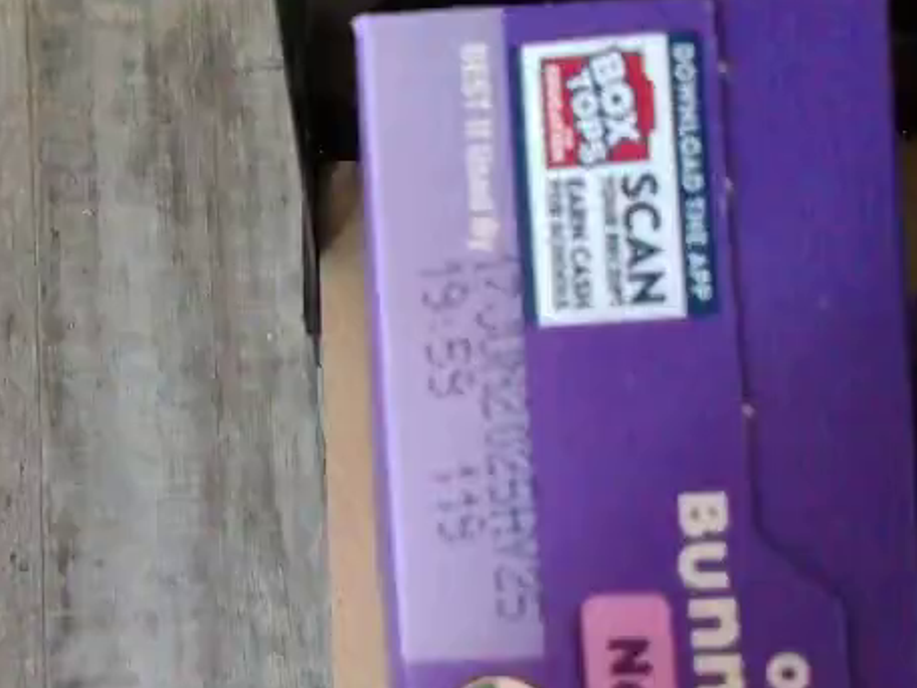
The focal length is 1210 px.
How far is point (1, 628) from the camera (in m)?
0.371
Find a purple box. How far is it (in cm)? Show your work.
Position in the image: (646, 491)
Edge pixels: (379, 467), (909, 435)
Size in pixels = √((909 - 379)² + (467 - 435)²) = 531 px
True size ≈ 4.4 cm
Depth = focal length · true size / size in pixels = 1210 · 4.4 / 531 = 10.0 cm
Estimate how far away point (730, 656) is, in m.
0.100
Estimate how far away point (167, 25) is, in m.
0.392
